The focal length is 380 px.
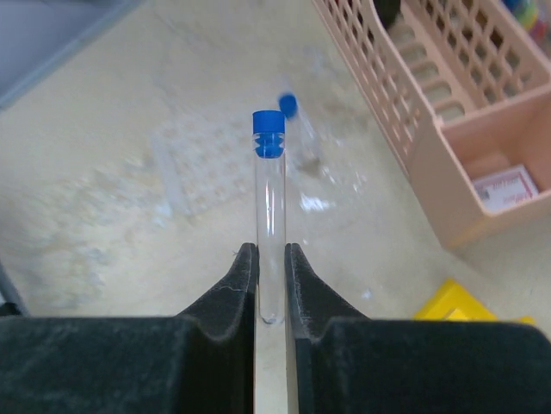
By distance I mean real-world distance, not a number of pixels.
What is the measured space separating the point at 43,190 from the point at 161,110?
141mm

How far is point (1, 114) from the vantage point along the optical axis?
0.413m

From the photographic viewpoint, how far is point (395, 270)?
294mm

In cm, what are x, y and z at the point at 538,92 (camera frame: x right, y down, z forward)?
(16.4, -7.1, 23.1)

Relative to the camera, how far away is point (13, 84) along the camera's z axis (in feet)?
1.484

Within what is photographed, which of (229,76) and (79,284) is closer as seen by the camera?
(79,284)

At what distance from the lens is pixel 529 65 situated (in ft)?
0.813

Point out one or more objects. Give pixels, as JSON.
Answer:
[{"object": "clear plastic sheet", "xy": [201, 159]}, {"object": "thin clear blue-capped tube", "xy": [270, 208]}]

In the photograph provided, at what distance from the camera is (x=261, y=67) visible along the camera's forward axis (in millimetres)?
379

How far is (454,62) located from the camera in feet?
1.084

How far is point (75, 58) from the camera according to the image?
42.5 centimetres

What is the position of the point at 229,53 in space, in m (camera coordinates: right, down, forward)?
(-0.048, -0.159, 0.391)

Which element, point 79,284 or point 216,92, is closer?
point 79,284

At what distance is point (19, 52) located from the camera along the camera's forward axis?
443mm

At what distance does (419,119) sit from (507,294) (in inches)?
5.81

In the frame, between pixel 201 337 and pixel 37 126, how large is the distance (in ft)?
1.474

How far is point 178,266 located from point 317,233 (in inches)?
4.82

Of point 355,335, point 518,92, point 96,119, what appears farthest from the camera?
point 96,119
